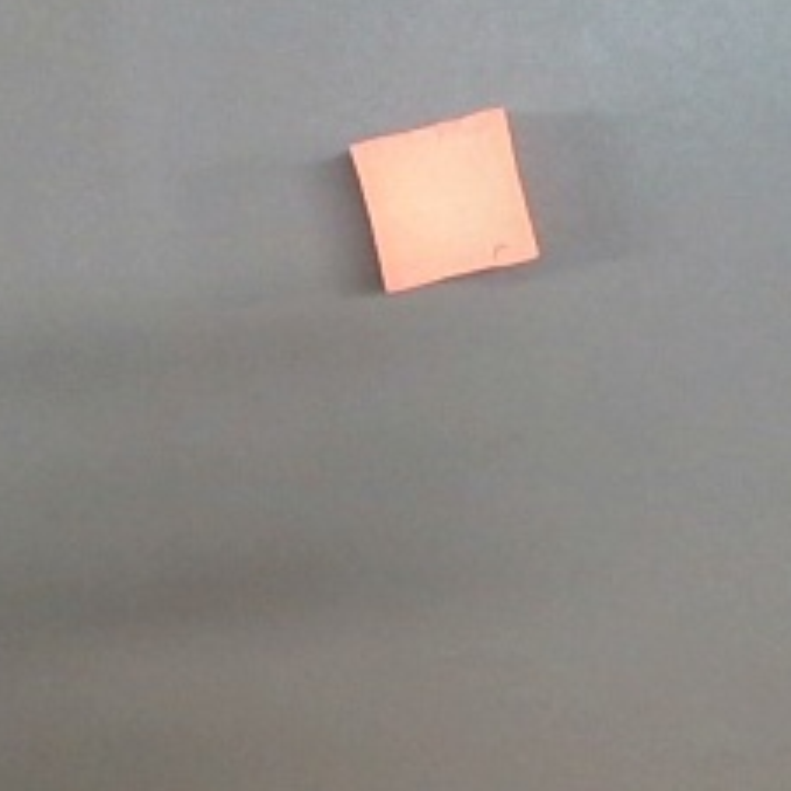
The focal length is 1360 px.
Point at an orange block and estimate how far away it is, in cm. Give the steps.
Location: (442, 190)
Opposite edges: (372, 220), (518, 183)
Size in the image = √((518 - 372)² + (220 - 183)²) = 151 px
Real size ≈ 5.9 cm
Depth = focal length × real size / size in the image = 1360 × 5.9 / 151 = 53.1 cm
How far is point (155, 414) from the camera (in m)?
0.62
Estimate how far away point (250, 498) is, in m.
0.63
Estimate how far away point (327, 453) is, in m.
0.62
